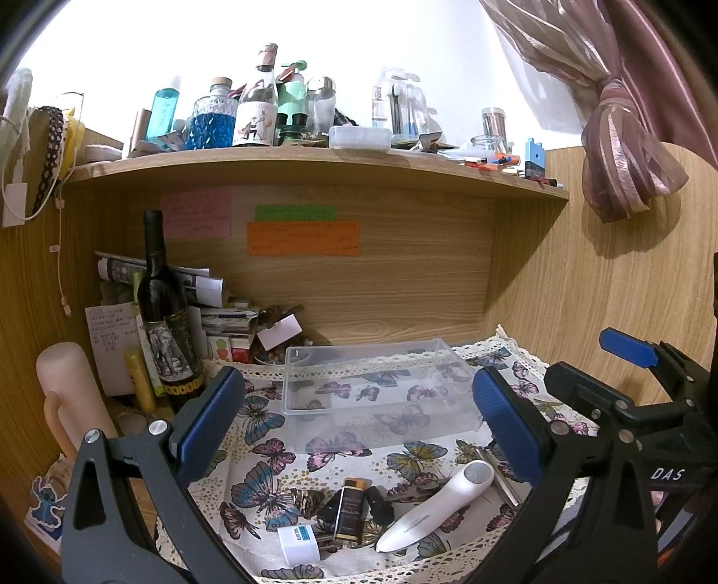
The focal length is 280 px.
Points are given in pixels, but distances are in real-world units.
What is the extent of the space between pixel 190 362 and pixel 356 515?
277mm

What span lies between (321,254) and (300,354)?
0.187 m

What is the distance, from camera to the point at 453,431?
12.62 inches

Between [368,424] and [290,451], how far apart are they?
0.104m

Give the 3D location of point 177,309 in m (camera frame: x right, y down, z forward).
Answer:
(-0.230, 0.024, 0.293)

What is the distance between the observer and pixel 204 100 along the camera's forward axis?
23.6cm

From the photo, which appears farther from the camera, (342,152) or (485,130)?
(485,130)

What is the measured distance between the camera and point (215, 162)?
0.780 ft

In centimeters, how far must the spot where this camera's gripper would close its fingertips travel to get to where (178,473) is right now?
9.5

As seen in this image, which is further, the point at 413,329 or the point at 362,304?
the point at 413,329

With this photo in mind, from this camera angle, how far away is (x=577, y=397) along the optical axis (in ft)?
0.301

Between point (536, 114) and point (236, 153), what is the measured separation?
60.3 centimetres

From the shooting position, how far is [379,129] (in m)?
0.246

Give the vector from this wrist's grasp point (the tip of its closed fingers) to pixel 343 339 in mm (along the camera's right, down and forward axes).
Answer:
(-32, 65, 425)

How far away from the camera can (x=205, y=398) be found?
0.077m

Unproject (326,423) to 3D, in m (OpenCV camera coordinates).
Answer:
(-0.037, 0.147, 0.278)

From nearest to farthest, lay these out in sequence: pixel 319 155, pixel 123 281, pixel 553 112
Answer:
pixel 319 155 < pixel 123 281 < pixel 553 112

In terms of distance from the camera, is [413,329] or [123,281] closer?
[123,281]

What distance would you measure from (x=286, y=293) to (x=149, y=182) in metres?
0.316

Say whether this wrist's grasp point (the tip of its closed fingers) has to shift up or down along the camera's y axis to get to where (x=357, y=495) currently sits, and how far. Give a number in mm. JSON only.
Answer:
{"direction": "down", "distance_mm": 170}

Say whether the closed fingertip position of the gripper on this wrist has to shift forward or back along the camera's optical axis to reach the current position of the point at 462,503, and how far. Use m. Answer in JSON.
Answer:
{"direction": "forward", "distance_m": 0.064}

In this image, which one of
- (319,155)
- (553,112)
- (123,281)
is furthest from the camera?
(553,112)

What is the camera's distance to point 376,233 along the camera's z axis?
51.8cm

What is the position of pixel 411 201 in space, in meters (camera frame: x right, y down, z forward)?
(0.103, -0.175, 0.516)

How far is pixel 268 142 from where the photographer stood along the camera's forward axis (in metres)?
0.273

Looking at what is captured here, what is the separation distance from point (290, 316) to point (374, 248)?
205 mm

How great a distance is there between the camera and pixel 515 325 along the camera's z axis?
1.681 ft
